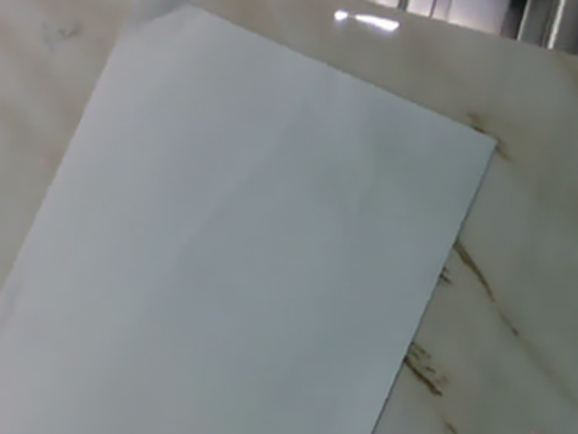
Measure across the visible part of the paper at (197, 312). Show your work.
Real span ≈ 20.8 cm
Edges: (28, 237), (385, 396)
Span in the image = √((385 − 28)² + (396 − 237)²) = 391 px
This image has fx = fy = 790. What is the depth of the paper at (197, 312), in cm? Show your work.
Depth = focal length × real span ÷ span in the image = 790 × 20.8 ÷ 391 = 42.0 cm
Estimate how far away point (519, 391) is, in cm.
42.0
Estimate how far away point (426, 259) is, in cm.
42.0
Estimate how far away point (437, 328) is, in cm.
42.0
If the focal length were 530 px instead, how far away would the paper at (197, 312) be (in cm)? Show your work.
Depth = focal length × real span ÷ span in the image = 530 × 20.8 ÷ 391 = 28.2 cm
